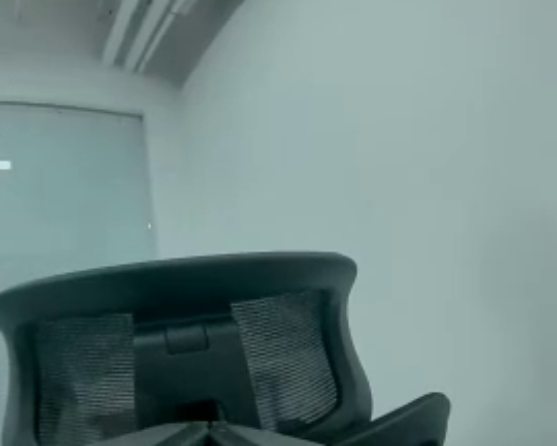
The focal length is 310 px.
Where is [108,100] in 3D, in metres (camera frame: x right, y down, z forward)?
(-1.066, -0.834, 1.787)

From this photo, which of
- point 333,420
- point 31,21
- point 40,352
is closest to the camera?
point 40,352

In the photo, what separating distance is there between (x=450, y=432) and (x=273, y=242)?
0.980 meters

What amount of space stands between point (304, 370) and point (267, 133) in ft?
4.320

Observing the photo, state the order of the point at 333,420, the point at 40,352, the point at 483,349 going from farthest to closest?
the point at 483,349, the point at 333,420, the point at 40,352

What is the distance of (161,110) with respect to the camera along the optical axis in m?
2.040

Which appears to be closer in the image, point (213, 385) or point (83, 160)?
point (213, 385)

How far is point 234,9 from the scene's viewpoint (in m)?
1.645

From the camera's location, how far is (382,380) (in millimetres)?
966

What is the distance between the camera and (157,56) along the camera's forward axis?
2116mm

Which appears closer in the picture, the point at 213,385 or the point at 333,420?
the point at 213,385

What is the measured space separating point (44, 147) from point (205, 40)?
121.5 cm

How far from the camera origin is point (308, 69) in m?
1.256

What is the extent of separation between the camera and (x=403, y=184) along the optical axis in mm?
969

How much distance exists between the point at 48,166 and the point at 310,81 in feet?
4.716

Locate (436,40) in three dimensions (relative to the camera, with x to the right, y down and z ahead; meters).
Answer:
(0.486, -0.548, 0.871)

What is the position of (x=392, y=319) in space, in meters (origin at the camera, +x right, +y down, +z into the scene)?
(0.373, 0.296, 0.966)

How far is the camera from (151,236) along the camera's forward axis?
1770mm

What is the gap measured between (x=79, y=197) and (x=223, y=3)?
1456mm

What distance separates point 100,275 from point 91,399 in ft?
0.373

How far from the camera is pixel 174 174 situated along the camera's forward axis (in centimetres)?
197.6

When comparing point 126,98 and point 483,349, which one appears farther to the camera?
point 126,98

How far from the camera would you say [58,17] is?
65.17 inches
